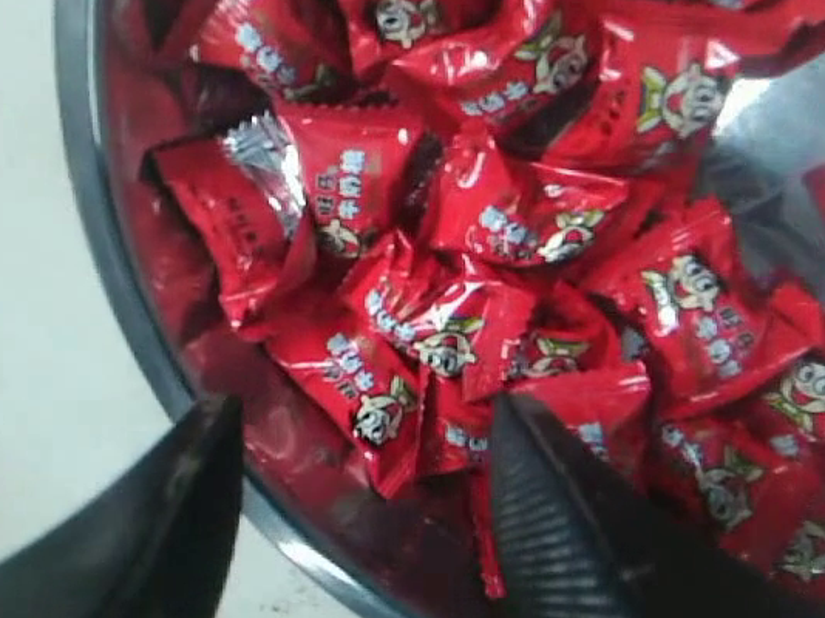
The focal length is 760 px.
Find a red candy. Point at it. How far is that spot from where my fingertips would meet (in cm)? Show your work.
Where the fingertips would meet: at (368, 445), depth ≈ 12.0 cm
Red candy: at (348, 370), depth ≈ 16.1 cm
Ahead = object depth - fingertip depth = 16.1 - 12.0 = 4.1 cm
Right of the fingertips ≈ -0.4 cm
Down from the fingertips ≈ -0.5 cm
Distance = sqrt(ahead^2 + right^2 + down^2) = sqrt(4.1^2 + (-0.4)^2 + (-0.5)^2) = 4.1 cm
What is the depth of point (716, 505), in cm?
14.5
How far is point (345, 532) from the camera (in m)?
0.159
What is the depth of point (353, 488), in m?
0.166
